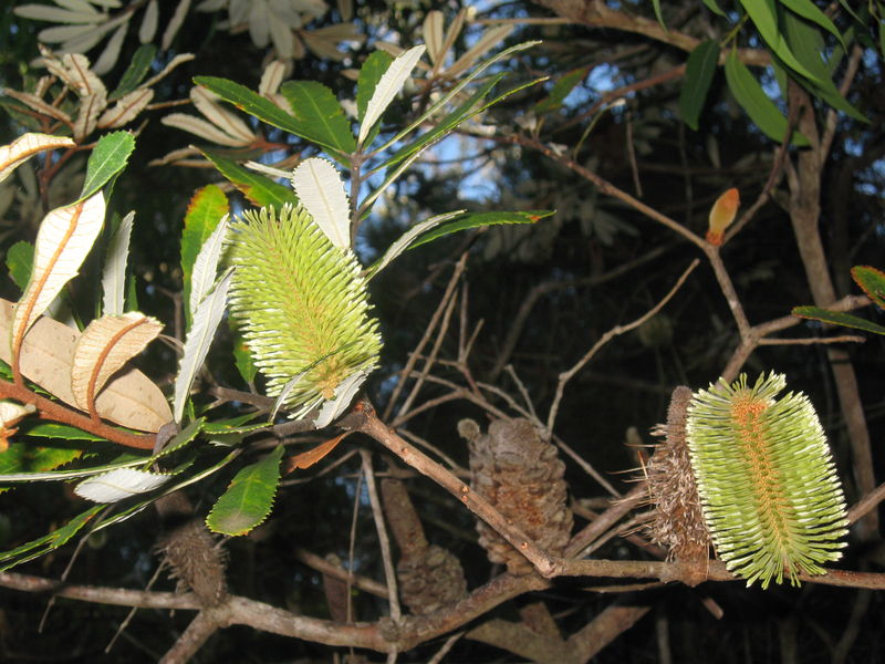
Is the breadth of the banksia flower spike @ [300, 308] smaller than 10 cm? yep
To pick up the green leaf @ [269, 111], how wide is it across? approx. 2.0 cm
Before I go further, how long is the brown seed cone @ [677, 494]? approx. 9.8 cm
The banksia flower spike @ [300, 308] length? approx. 9.8 cm
